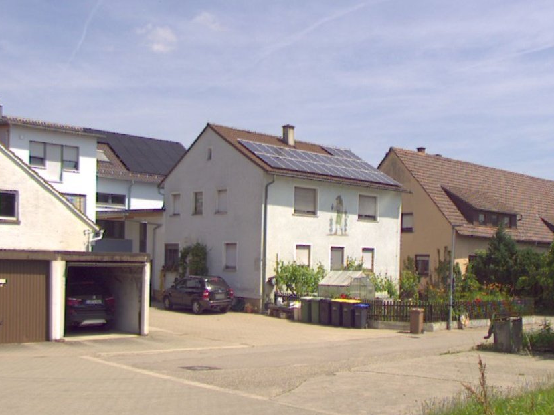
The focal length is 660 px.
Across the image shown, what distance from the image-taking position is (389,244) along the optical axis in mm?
37848

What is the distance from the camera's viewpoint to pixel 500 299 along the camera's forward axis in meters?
33.1

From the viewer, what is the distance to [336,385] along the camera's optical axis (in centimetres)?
1202

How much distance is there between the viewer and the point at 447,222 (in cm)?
4304

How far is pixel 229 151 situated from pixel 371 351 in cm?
1756

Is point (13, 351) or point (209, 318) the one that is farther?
point (209, 318)

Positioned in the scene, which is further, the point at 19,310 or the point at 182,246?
the point at 182,246

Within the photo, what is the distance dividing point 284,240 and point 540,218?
90.9 ft

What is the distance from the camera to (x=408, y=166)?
1789 inches

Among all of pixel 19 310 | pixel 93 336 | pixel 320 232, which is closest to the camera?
pixel 19 310

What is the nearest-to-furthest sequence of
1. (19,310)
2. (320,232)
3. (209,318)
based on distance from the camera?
(19,310) < (209,318) < (320,232)

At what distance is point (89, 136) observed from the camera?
38.5 meters

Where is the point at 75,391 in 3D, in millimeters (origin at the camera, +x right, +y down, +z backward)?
(-3394, 2984, -10892)

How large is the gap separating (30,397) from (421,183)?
122 feet

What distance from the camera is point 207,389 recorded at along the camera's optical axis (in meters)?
11.5

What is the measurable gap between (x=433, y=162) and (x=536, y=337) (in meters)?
29.7

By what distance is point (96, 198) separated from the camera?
44.4 m

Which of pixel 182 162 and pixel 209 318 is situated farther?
pixel 182 162

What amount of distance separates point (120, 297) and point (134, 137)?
84.5 feet

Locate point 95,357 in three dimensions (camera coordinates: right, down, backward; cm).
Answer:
(-441, 352, -1577)

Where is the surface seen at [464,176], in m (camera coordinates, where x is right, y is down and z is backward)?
(13.68, -2.12, -49.57)

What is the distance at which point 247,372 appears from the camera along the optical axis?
13.8m

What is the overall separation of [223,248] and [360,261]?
771 centimetres
